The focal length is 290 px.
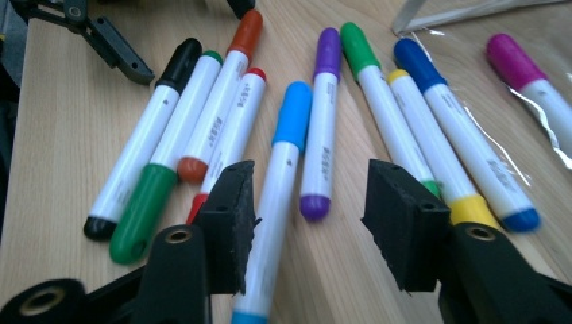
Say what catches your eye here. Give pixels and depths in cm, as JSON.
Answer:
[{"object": "light blue marker", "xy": [281, 176], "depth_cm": 14.3}, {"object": "purple marker", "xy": [321, 122], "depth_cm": 16.0}]

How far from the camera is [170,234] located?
0.07 m

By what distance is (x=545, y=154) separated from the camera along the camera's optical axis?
0.17 meters

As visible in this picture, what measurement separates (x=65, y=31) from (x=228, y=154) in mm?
176

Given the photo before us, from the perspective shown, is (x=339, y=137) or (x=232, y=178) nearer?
(x=232, y=178)

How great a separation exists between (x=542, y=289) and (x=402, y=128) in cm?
11.6

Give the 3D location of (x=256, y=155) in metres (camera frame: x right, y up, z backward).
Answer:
(-0.016, 0.004, -0.166)

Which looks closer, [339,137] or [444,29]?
[339,137]

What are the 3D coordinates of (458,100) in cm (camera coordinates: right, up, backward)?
(11.1, 4.0, -18.8)

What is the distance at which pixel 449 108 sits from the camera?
0.544 ft

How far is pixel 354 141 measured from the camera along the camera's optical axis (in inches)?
6.76

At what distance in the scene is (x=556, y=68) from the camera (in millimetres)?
203

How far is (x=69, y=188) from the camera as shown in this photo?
0.15m

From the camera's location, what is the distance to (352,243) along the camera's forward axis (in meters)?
0.14

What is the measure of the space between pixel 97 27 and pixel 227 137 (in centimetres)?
9.9

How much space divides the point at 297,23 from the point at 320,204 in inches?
6.07

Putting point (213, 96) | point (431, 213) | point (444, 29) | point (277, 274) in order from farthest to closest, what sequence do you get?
point (444, 29), point (213, 96), point (277, 274), point (431, 213)

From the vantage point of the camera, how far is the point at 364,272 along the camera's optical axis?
0.444 feet
